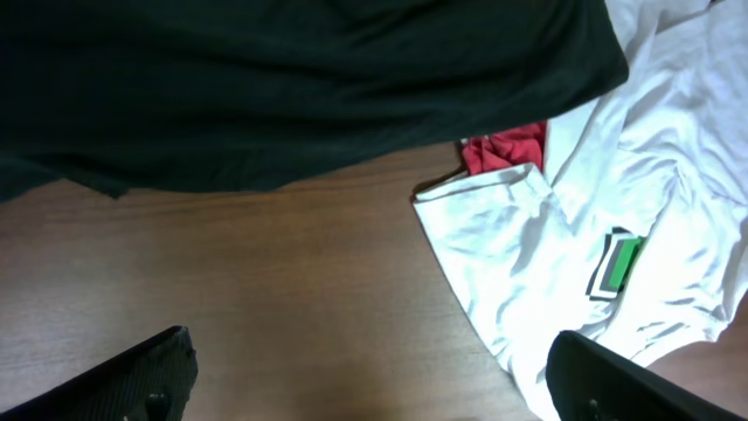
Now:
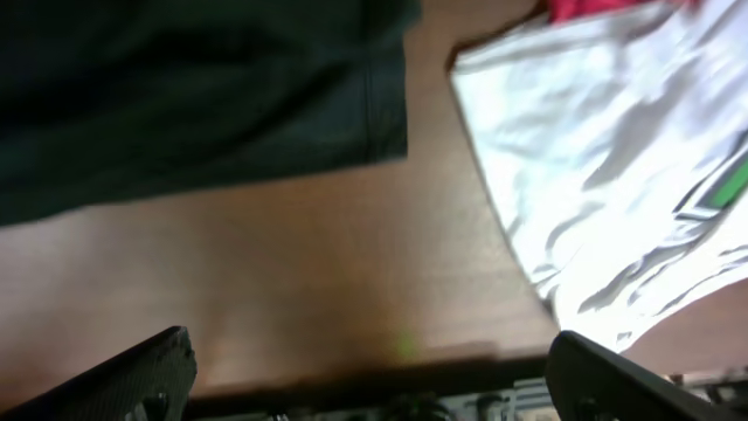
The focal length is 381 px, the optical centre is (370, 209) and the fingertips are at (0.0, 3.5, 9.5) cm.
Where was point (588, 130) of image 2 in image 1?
[503, 236]
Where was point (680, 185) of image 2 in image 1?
[580, 273]
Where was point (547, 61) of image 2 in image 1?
[470, 196]
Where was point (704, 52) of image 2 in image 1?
[555, 189]
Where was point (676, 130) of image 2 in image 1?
[554, 233]
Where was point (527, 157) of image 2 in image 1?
[469, 255]
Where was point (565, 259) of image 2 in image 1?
[512, 332]
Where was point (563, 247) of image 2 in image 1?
[509, 323]
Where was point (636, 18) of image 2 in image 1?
[514, 172]
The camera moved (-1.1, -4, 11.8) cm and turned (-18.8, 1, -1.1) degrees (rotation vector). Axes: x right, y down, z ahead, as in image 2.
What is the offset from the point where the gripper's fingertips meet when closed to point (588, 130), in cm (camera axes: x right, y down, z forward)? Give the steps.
Match in image 1: (503, 236)
Lens distortion: small
Corrected for the turn = (503, 236) rotated by (18.8, -1, 1.1) degrees = (500, 112)
Shift in x = 500 - 588 = -88 px
Pixels from centre = 500 - 370 = 130 px
Depth = (focal length · move right - pixels from centre · move ahead) / shift = (381 · (-1.1) - 130 · 11.8) / (-88) = (-419.1 - 1534) / (-88) = -1953.1 / (-88) = 22.2 cm
Right of the camera = (x - centre x) · depth / focal length = (588 - 370) · 22.2 / 381 = 12.7 cm
Down from the camera = (y - centre y) · depth / focal length = (130 - 209) · 22.2 / 381 = -4.6 cm
From the fingertips = (right, down, depth) - fingertips = (12.7, -4.6, 22.2) - (0.0, 3.5, 9.5) = (12.7, -8.1, 12.7) cm
Between the fingers? no
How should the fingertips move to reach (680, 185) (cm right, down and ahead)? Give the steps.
Match in image 1: (580, 273)
Lens distortion: small
Corrected for the turn = (580, 273) rotated by (18.8, -1, 1.1) degrees = (571, 151)
Shift in x = 571 - 680 = -109 px
Pixels from centre = 571 - 370 = 201 px
Depth = (focal length · move right - pixels from centre · move ahead) / shift = (381 · (-1.1) - 201 · 11.8) / (-109) = (-419.1 - 2371.8) / (-109) = -2790.9 / (-109) = 25.6 cm
Right of the camera ≈ 21.2 cm
Down from the camera ≈ -1.6 cm
From the fingertips = (right, down, depth) - fingertips = (21.2, -1.6, 25.6) - (0.0, 3.5, 9.5) = (21.2, -5.1, 16.1) cm
Between the fingers? no
